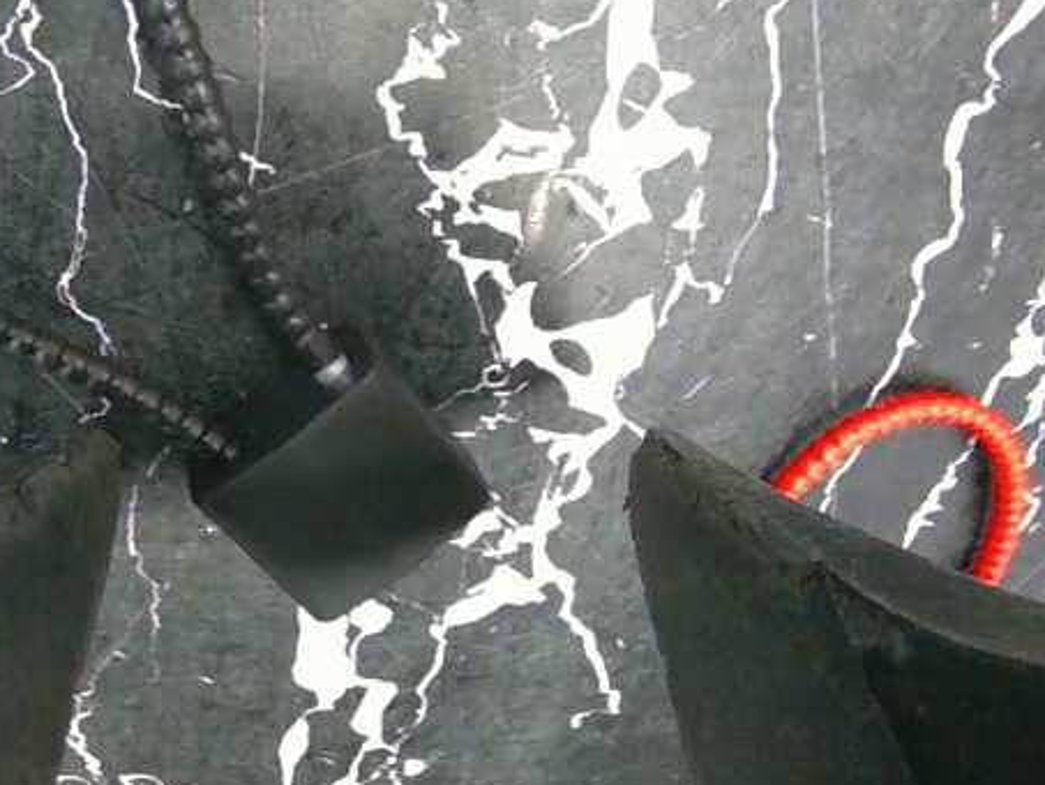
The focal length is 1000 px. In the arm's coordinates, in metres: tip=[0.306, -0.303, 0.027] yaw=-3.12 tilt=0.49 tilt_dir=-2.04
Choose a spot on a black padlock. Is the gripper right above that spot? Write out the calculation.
Black padlock: at (349, 490)
Spot straight below the gripper: (367, 446)
Gap right in the picture ≈ -0.004 m
Gap up in the picture ≈ -0.004 m
Picture right, in the arm's axes = (cos(yaw), sin(yaw)) = (cos(-3.12), sin(-3.12)) = (-1.000, -0.022)
Picture up, in the arm's axes = (-sin(yaw), cos(yaw)) = (0.022, -1.000)
Move = gap right × picture right + gap up × picture up = -0.004 × (-1.000, -0.022) + (-0.004) × (0.022, -1.000) = (0.004, 0.004) m
Target = tip + move = (0.306, -0.303) + (0.004, 0.004) = (0.310, -0.299) m
Length of the move = √(0.004² + 0.004²) = 0.006 m
Lined up (within 0.02 m)? 0.006 < 0.02, so yes
